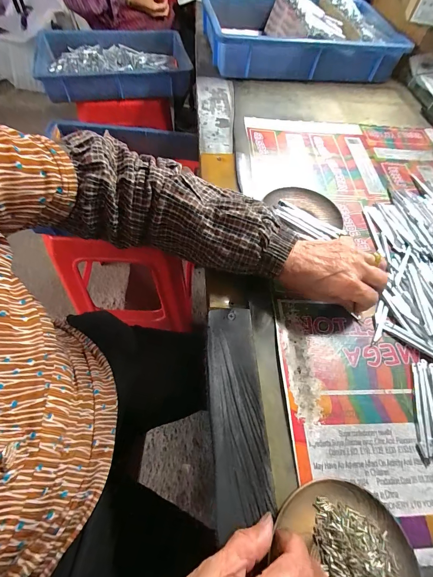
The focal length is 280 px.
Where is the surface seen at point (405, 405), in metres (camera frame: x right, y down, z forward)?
(0.194, 0.120, 0.284)

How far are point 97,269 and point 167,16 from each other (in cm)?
99.0

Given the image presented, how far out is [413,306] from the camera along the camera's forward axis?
331 mm

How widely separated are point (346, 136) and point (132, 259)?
0.501m

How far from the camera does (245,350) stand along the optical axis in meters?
0.286

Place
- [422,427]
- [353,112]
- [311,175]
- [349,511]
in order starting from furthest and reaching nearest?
[353,112]
[311,175]
[422,427]
[349,511]

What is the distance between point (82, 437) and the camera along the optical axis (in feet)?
1.015

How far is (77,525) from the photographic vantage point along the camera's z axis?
294mm

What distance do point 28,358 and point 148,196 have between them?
0.193 m

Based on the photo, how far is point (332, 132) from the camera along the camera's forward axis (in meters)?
0.531

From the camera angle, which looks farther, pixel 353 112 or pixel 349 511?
pixel 353 112

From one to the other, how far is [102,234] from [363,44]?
2.126 feet

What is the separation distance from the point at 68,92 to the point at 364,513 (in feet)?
3.547

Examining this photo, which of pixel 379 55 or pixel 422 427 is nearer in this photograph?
pixel 422 427

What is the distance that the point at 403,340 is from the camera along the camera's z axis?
0.319 metres

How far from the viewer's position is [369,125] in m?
0.553

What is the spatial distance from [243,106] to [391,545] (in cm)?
65.4

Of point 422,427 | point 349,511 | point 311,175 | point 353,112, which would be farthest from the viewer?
point 353,112

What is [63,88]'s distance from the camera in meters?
0.781

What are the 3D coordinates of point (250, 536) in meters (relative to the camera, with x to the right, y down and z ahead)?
(0.024, 0.174, 0.195)

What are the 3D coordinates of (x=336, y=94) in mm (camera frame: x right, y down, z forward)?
(261, -421, 602)

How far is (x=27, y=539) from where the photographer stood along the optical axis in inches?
9.50
